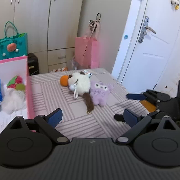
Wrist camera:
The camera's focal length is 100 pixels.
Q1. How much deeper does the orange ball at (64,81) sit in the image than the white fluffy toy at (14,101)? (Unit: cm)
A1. 13.1

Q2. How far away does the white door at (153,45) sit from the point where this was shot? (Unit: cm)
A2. 75.0

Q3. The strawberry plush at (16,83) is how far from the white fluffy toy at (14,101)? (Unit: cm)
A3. 8.5

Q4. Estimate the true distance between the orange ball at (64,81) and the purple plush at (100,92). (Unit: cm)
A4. 13.7

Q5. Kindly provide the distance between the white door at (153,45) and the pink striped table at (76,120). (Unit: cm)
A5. 90.9

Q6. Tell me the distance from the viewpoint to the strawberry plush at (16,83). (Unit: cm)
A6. 29.2

